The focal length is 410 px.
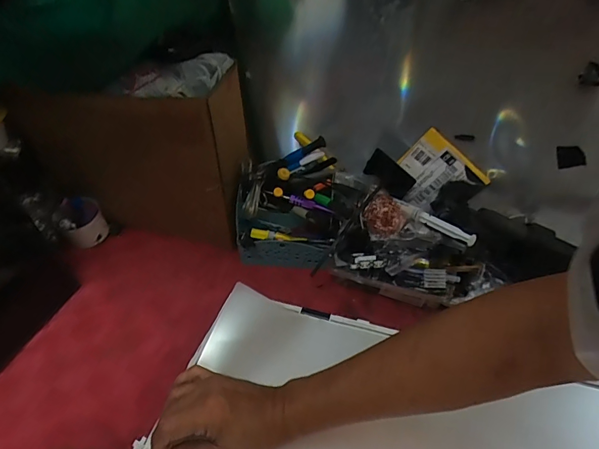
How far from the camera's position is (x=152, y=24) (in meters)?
0.428

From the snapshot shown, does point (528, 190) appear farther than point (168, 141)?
Yes

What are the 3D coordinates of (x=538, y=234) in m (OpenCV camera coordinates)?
(0.323, 0.014, 0.549)

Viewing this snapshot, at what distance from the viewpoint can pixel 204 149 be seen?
49.1 centimetres

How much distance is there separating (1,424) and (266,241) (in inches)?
14.08

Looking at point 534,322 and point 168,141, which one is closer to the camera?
point 534,322

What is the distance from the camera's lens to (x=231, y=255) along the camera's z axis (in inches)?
23.93

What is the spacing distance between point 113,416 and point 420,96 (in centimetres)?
67.6

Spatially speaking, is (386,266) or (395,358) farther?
(386,266)

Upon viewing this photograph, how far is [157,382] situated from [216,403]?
0.493 ft

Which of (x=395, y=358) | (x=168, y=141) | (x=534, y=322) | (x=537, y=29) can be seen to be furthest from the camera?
(x=537, y=29)

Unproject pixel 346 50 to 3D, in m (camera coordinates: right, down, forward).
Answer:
(0.074, -0.277, 0.645)

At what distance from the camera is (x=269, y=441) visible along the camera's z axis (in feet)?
1.197

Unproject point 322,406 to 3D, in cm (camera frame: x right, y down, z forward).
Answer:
(2.1, 16.2, 36.2)

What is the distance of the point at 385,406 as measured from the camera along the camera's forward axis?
0.346 m

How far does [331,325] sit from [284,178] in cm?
20.3

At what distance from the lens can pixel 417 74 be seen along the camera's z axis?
672 mm

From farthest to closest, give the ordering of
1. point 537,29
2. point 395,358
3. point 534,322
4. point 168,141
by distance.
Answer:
point 537,29, point 168,141, point 395,358, point 534,322

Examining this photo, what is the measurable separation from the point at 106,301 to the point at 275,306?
0.236 meters

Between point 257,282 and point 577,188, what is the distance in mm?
448

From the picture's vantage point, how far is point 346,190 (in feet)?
1.889

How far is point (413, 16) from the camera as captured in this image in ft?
1.709

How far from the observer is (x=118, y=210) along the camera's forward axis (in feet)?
2.016
